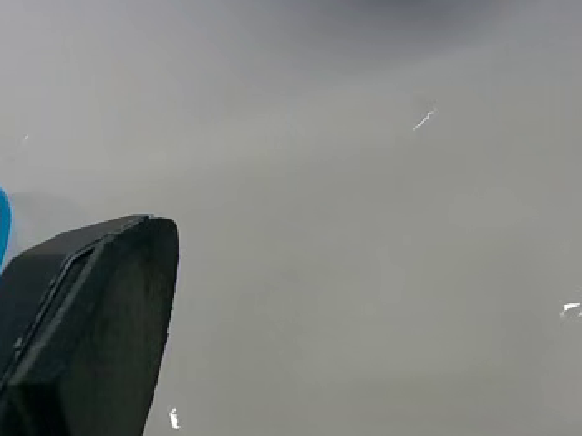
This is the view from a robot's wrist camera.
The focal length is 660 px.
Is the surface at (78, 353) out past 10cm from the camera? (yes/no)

no

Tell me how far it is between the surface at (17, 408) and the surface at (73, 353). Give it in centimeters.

0.7

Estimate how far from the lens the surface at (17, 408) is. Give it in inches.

2.3

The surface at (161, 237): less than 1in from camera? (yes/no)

no

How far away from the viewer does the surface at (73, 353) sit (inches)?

2.5

